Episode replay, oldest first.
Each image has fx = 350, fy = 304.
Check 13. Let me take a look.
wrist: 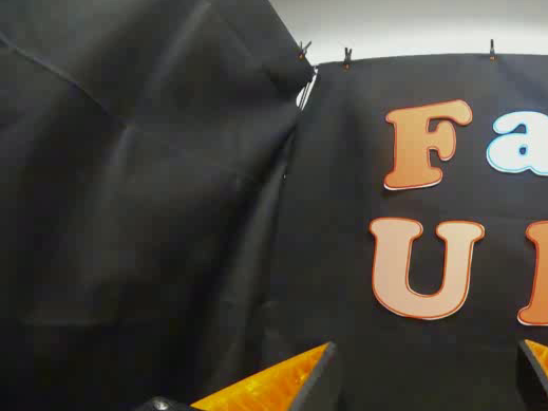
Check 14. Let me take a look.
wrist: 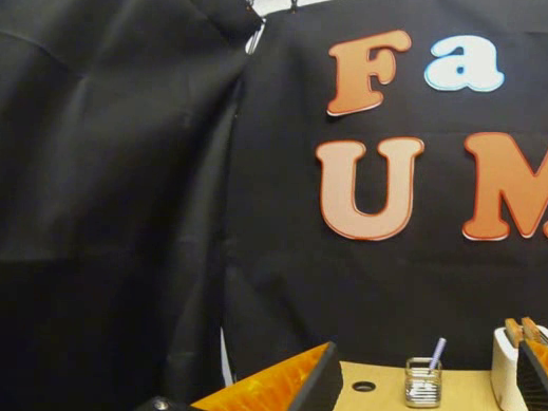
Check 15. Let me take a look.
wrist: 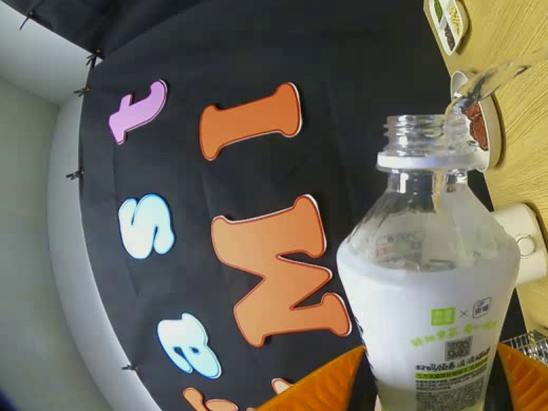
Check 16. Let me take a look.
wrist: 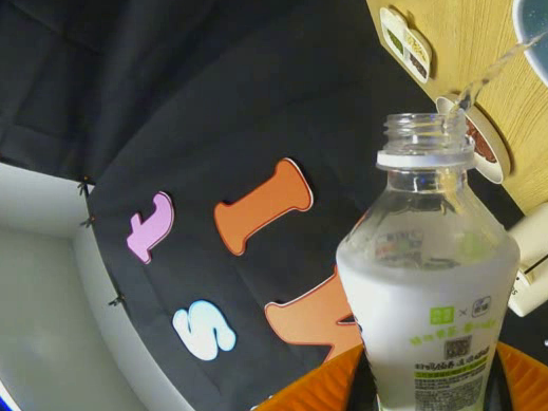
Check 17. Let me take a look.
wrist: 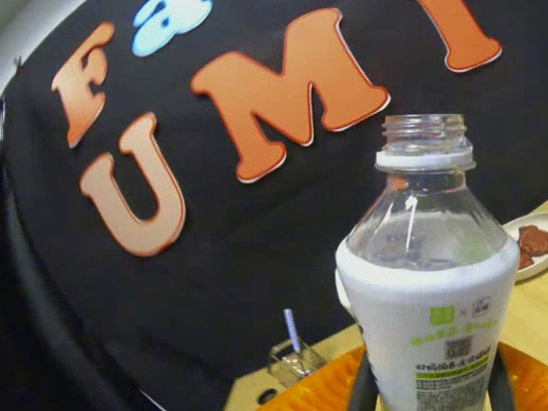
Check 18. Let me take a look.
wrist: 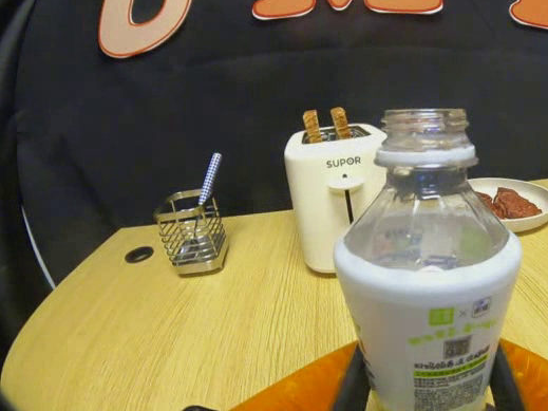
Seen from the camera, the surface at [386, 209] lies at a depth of 10 cm.
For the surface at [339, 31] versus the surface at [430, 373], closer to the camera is the surface at [430, 373].
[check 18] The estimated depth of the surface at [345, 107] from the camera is 58 cm.
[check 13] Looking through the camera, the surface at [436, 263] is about 75 cm away.
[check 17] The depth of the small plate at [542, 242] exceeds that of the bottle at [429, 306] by 36 cm.
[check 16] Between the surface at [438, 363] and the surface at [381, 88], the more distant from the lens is the surface at [381, 88].
